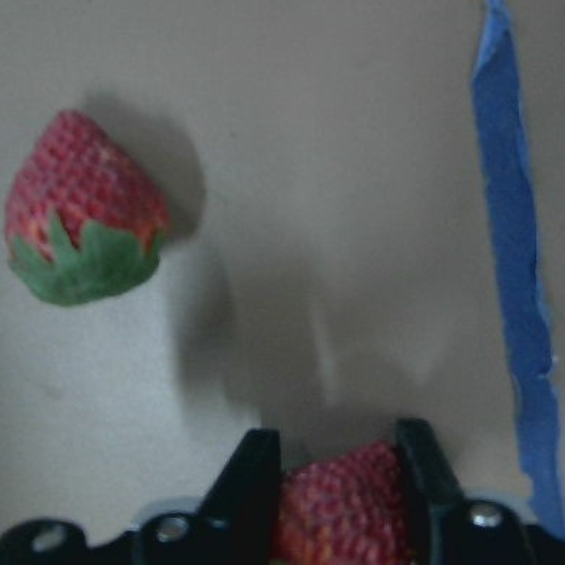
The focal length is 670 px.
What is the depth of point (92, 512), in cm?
16.1
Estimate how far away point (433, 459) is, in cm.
13.7
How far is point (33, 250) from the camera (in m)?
0.122
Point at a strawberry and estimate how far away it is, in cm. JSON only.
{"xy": [85, 214], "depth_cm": 12.1}
